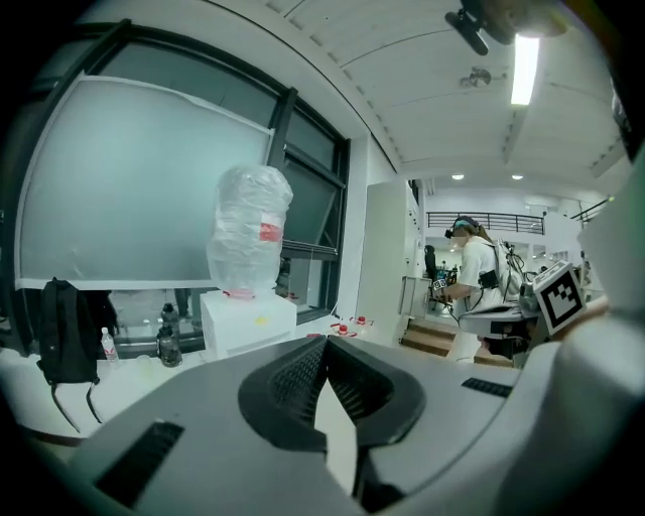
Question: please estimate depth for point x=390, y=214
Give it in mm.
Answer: 1366 millimetres

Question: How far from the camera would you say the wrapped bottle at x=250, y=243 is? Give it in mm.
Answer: 437 millimetres

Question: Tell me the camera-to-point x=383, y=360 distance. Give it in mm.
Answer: 70 millimetres

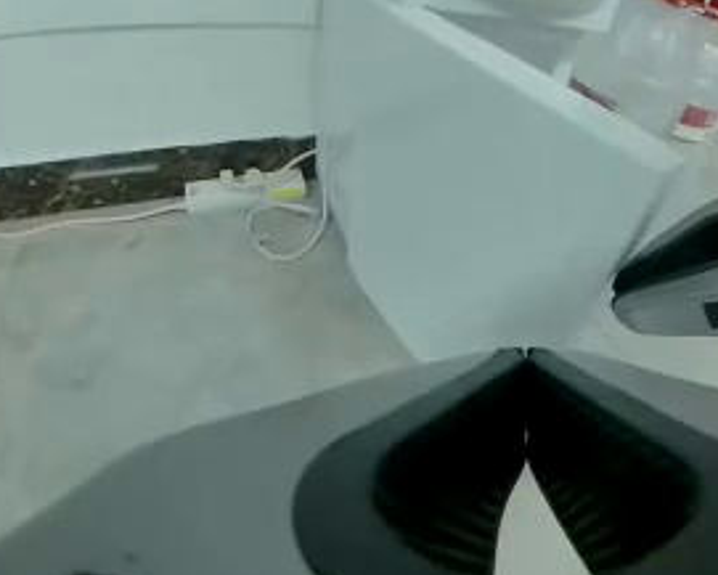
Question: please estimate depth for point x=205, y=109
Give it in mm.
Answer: 600 millimetres

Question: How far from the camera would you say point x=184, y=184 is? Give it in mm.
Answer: 688 millimetres

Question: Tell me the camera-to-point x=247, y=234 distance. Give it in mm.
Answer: 660 millimetres

